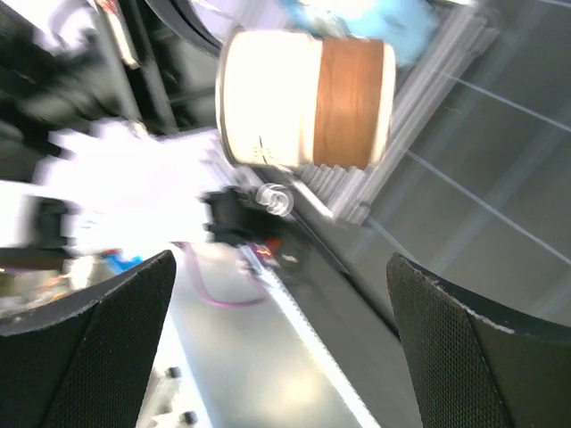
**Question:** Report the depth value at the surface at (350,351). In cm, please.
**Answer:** About 50.9 cm

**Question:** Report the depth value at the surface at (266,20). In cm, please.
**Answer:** About 72.0 cm

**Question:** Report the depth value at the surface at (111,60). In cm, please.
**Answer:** About 21.6 cm

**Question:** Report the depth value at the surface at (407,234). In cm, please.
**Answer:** About 47.3 cm

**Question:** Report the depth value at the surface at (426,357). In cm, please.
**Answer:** About 10.5 cm

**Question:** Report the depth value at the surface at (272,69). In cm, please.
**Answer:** About 16.7 cm

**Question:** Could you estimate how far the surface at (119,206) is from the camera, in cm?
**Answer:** About 79.9 cm

